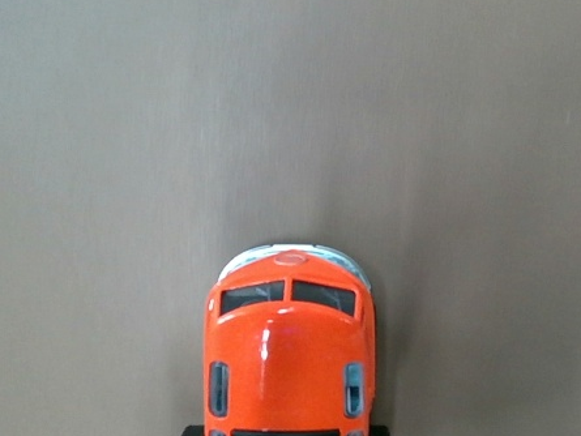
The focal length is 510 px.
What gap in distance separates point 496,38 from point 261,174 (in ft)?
0.276

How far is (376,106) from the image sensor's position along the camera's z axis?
0.525 feet

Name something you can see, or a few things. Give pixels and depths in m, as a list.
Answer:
- bus [286,398]: 0.119 m

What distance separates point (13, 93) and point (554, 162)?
172 millimetres

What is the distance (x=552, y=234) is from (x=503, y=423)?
6.5 centimetres

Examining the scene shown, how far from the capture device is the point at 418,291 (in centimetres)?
16.0

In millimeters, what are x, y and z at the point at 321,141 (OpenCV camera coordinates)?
(10, -24, 161)

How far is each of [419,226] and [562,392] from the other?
0.240ft

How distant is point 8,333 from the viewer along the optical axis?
0.554ft

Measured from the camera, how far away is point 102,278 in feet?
0.547

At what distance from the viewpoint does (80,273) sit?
0.548ft

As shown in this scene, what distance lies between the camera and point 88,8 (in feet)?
0.543

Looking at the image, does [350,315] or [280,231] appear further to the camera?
[280,231]

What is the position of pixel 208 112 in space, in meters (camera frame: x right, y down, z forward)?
(-0.026, -0.033, 0.163)

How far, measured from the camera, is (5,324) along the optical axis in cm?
16.9

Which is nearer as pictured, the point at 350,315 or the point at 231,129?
the point at 350,315

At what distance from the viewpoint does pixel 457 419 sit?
160mm
